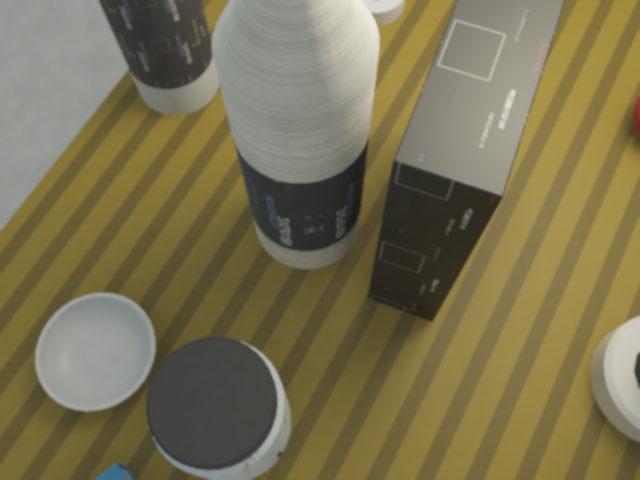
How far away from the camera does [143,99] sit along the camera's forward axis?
0.608 m

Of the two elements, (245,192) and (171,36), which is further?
(245,192)

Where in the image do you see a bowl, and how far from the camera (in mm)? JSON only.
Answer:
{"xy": [95, 352], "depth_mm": 517}

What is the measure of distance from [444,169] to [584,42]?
1.292 feet

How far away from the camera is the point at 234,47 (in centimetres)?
32.3

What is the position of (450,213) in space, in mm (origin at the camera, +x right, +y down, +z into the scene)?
(69, -14, 351)

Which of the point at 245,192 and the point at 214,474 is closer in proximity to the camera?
the point at 214,474

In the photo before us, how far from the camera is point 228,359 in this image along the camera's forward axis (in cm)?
40.2

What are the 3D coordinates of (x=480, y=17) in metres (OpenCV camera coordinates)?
(0.087, -0.120, 0.357)

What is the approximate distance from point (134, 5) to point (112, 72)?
4.580ft

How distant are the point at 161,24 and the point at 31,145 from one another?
53.05 inches

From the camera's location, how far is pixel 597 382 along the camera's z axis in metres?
0.492

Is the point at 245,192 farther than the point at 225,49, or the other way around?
the point at 245,192

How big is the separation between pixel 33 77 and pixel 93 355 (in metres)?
1.481

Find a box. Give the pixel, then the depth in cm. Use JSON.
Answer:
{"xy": [459, 148], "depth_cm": 32.6}

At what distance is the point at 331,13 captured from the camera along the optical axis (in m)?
0.306

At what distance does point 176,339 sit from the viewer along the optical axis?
0.524 metres

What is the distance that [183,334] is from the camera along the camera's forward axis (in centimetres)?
52.5

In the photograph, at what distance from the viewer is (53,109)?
1.729 metres
